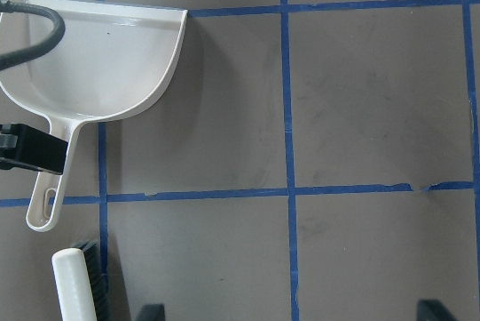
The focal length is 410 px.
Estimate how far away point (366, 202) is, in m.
0.524
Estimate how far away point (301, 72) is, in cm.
53.2
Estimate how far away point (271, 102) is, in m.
0.531
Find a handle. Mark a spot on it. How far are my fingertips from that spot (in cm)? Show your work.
Where the fingertips would meet: pixel (289, 313), depth ≈ 16.0 cm
Handle: pixel (67, 261), depth ≈ 47.6 cm
Ahead = object depth − fingertip depth = 47.6 − 16.0 = 31.6 cm
Right of the fingertips ≈ -23.6 cm
Down from the fingertips ≈ 5.9 cm
Distance = √(ahead² + right² + down²) = √(31.6² + (-23.6)² + 5.9²) = 39.9 cm
